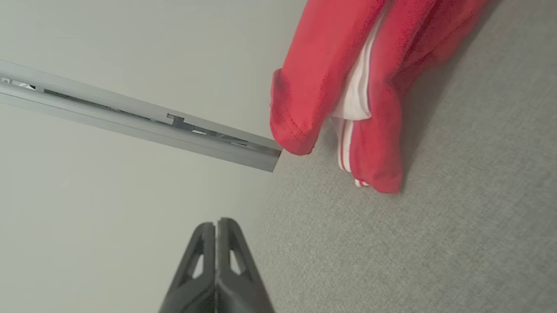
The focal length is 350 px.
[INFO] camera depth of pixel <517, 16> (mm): 204
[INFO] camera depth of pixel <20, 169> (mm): 633
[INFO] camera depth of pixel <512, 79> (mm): 193
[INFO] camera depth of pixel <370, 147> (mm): 233
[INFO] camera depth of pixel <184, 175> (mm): 716
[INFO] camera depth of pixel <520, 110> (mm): 184
